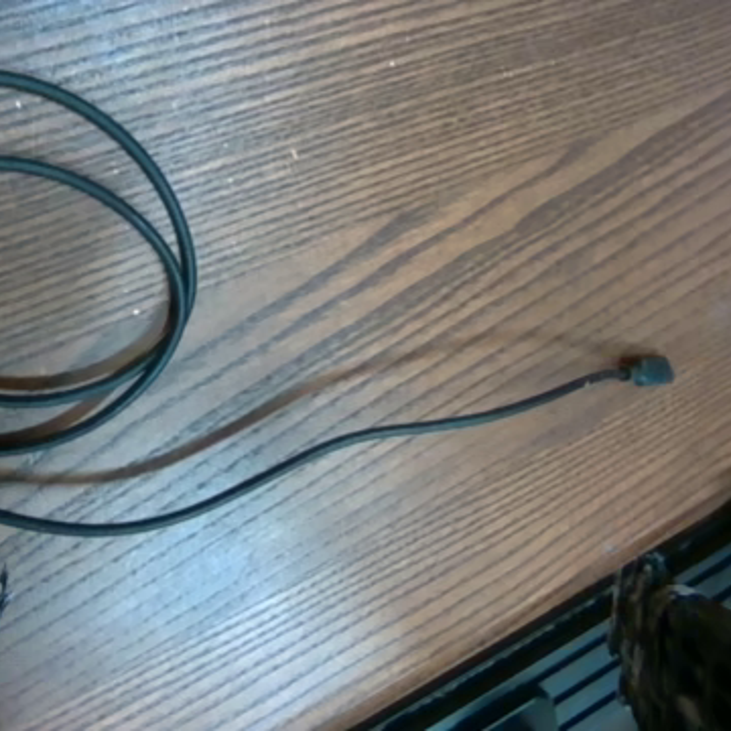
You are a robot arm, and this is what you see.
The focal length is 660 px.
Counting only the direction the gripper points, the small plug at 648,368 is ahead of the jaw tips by 17.9 cm.
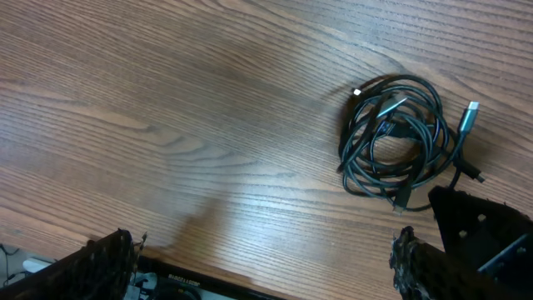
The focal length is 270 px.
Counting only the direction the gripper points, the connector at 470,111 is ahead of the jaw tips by 20.4 cm.
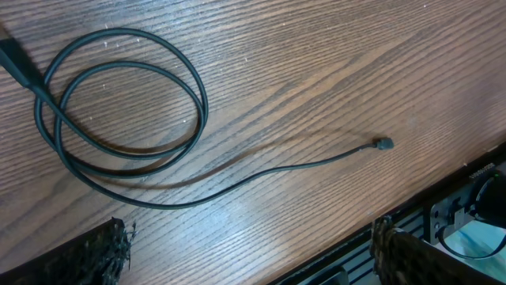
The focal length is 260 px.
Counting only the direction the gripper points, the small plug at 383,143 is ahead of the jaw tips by 17.8 cm.
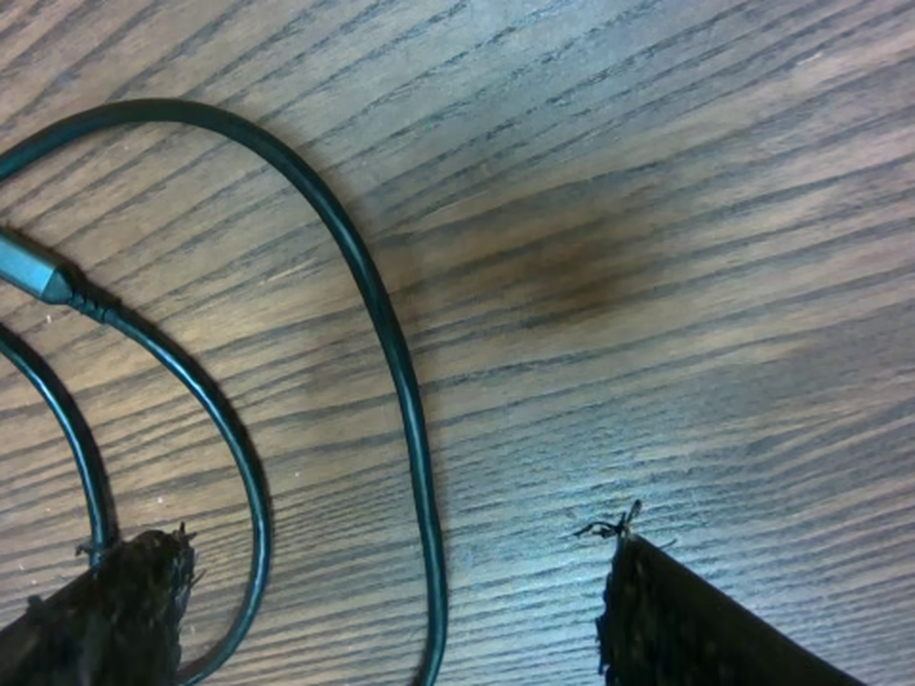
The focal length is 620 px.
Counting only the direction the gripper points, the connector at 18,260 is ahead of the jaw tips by 7.3 cm.
